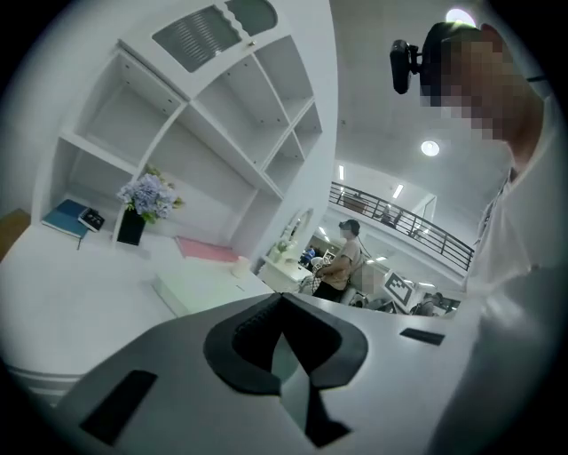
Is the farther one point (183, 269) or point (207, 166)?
point (207, 166)

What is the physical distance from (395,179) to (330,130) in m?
3.894

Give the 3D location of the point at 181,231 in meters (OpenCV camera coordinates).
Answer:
(-0.546, 0.019, 0.622)

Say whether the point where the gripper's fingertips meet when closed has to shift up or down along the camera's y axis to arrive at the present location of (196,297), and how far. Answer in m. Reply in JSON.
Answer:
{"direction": "down", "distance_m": 0.168}

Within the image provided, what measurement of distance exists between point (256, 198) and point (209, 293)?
687 millimetres

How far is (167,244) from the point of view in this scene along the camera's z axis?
496 mm

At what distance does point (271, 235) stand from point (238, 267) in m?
0.722

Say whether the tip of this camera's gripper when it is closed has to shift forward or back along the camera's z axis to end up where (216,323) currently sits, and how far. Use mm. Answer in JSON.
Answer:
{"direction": "back", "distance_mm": 51}

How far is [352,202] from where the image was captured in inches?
161.79

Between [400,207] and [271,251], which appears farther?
[400,207]

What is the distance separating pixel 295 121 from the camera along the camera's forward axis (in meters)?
0.611

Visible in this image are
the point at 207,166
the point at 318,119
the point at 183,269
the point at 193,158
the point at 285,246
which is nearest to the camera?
the point at 183,269

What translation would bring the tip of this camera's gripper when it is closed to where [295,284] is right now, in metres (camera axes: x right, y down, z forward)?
(0.108, 0.497, 1.127)

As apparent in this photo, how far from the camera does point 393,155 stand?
336.3 centimetres

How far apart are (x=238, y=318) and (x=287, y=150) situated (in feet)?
3.115

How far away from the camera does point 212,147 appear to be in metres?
0.536

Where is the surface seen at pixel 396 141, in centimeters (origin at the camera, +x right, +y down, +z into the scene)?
(368.9, -281.5, 314.6)

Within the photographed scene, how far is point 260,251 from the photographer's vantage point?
133.2 cm

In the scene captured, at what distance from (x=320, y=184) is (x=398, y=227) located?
3.689 meters

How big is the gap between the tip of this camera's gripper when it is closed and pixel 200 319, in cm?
7.4

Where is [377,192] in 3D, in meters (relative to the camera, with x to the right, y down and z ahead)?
(3.308, -1.247, 4.052)

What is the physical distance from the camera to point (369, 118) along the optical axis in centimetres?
312.8

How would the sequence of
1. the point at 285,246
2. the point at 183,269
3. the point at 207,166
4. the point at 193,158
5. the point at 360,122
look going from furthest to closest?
1. the point at 360,122
2. the point at 285,246
3. the point at 207,166
4. the point at 193,158
5. the point at 183,269

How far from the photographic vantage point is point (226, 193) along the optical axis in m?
0.767

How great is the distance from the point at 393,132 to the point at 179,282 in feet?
18.798

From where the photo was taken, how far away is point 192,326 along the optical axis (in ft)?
0.171

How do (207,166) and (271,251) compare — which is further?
(271,251)
